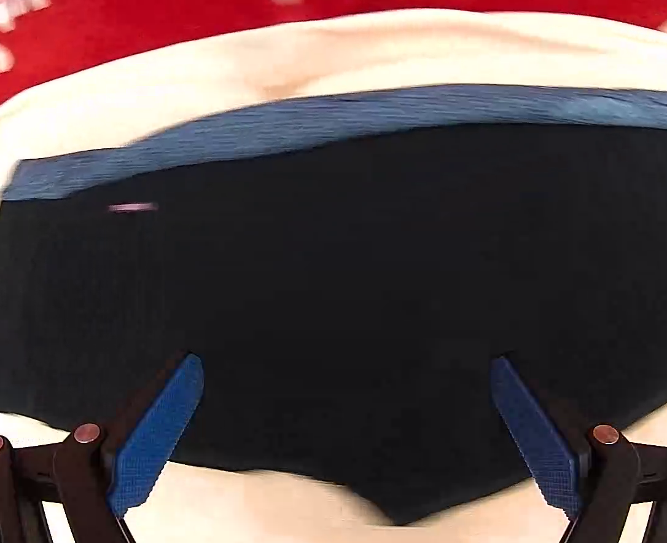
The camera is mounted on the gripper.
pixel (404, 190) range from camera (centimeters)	18.1
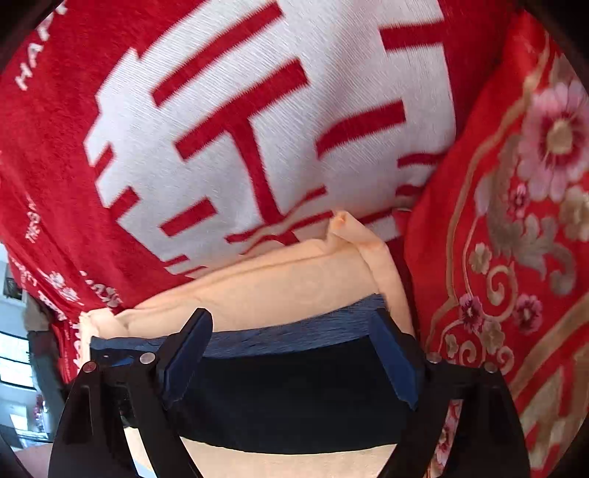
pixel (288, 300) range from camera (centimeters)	21.1
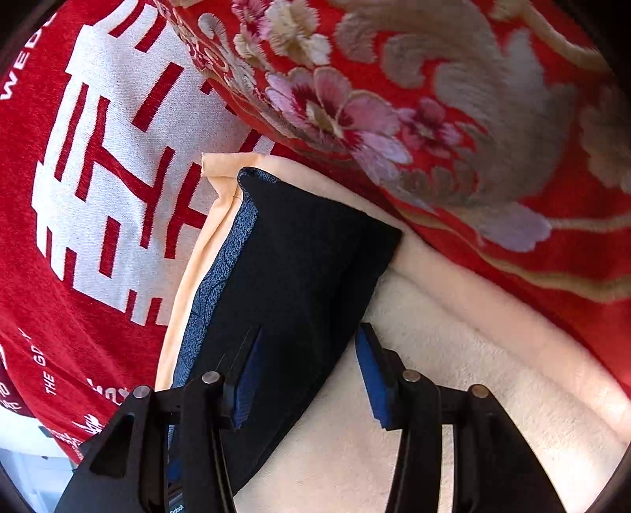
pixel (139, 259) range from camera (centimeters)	22.8
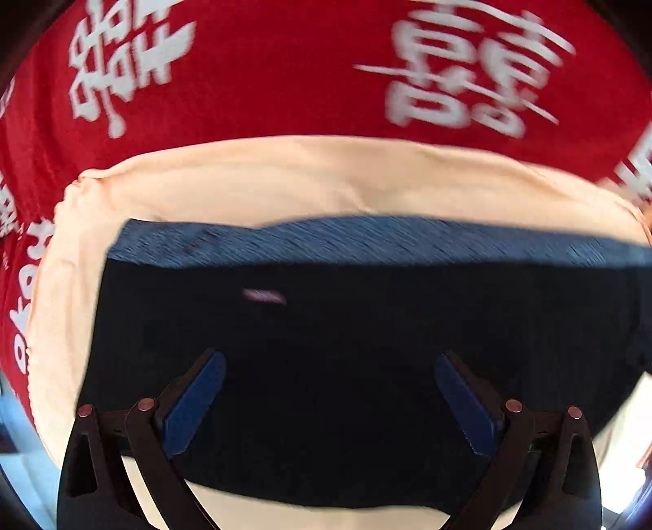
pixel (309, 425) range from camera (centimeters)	12.4
